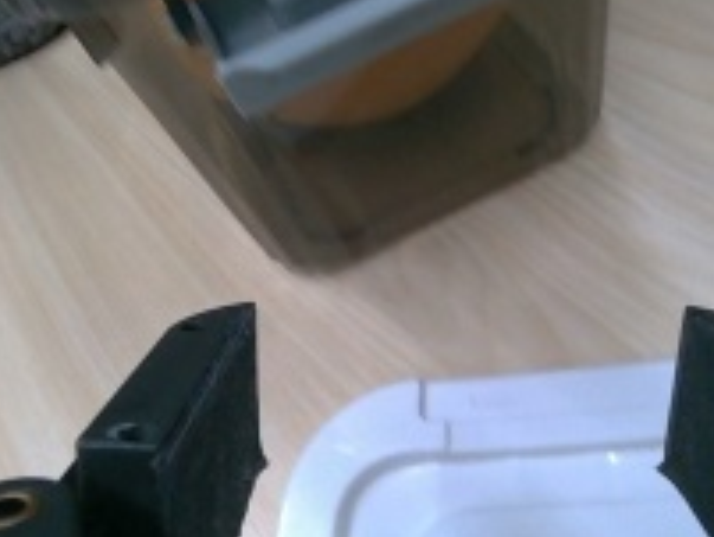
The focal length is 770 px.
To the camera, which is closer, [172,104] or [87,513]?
[87,513]

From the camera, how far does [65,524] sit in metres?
0.064

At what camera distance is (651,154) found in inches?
9.85

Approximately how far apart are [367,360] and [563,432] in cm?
6.7

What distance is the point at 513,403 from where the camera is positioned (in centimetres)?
20.0

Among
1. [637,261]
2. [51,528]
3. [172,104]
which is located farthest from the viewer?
[637,261]

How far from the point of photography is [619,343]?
213 mm

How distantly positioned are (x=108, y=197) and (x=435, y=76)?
165 millimetres

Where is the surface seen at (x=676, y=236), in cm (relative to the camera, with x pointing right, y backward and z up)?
(9.6, -22.9, 1.0)

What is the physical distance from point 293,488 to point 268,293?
0.079m

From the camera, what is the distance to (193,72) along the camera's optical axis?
181 mm

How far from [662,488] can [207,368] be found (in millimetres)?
133

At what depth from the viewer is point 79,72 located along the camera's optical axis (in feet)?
1.254

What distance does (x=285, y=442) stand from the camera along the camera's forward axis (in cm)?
22.6

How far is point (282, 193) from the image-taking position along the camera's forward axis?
22.1cm

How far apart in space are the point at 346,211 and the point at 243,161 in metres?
0.042

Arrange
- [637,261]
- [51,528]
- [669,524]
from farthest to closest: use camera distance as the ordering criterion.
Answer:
[637,261] > [669,524] > [51,528]

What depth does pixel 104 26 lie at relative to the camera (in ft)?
0.554

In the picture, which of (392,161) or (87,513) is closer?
(87,513)

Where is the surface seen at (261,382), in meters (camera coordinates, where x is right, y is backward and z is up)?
(-0.030, -0.241, -0.036)

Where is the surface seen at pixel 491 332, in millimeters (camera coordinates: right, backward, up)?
(40, -227, -19)

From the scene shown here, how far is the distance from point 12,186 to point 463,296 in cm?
21.4

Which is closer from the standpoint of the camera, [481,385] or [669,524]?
[669,524]
